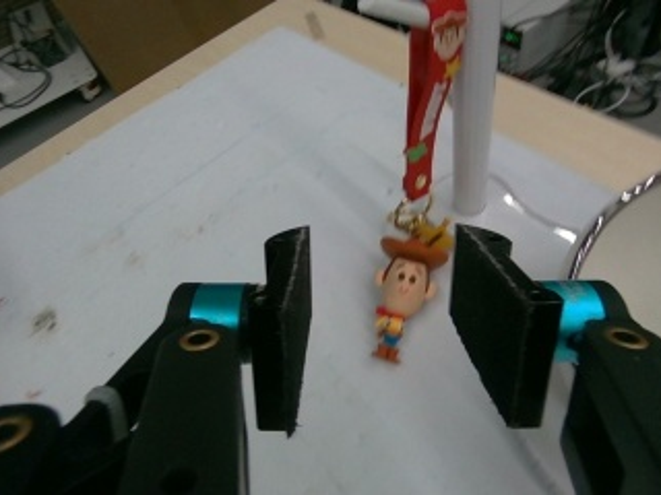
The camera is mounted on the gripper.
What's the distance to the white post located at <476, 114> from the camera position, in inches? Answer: 8.7
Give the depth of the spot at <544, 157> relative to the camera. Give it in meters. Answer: 0.305
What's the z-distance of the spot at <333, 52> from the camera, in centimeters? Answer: 43.2
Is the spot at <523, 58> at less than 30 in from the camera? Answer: No
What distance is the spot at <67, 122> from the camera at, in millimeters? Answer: 1639
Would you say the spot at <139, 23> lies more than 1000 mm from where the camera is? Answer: Yes
